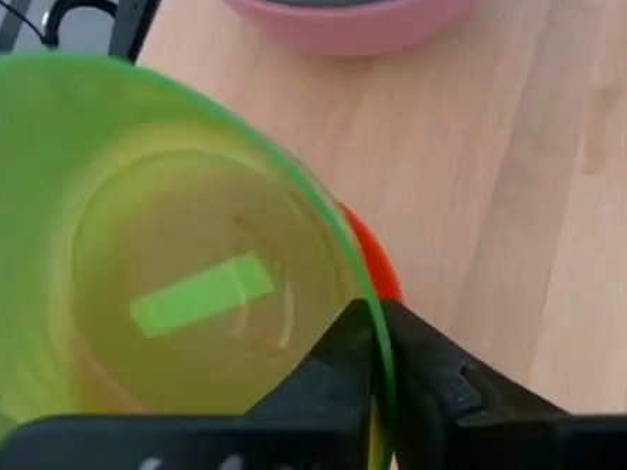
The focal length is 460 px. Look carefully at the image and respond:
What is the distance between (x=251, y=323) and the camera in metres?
0.151

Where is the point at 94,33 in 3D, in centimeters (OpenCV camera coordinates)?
(-58.6, -54.0, 126.4)

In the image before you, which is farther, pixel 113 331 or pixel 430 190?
pixel 430 190

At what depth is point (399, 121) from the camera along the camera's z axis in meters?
0.221

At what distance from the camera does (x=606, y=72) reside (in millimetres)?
247

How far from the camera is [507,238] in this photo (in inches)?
9.50

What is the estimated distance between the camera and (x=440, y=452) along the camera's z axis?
2.38 inches

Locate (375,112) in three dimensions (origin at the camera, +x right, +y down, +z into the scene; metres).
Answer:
(0.031, -0.060, 0.224)

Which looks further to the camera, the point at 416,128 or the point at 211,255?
the point at 416,128

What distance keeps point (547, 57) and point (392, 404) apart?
24.5cm

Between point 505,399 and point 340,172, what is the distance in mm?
172

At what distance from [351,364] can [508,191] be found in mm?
206

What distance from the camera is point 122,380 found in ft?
0.515

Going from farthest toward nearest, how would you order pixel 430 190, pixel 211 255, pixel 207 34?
pixel 207 34 → pixel 430 190 → pixel 211 255

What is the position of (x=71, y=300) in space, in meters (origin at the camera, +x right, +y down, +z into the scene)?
(-0.082, 0.022, 0.159)

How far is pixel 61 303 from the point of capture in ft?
0.518

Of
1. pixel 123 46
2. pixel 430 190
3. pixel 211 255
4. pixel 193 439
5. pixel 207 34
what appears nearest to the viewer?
pixel 193 439

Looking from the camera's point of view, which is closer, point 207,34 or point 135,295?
point 135,295

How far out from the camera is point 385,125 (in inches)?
8.75

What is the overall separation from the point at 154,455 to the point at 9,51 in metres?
1.732

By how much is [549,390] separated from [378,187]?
13.4cm

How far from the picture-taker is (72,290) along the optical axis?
0.158 m

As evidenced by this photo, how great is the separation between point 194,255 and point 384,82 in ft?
0.437
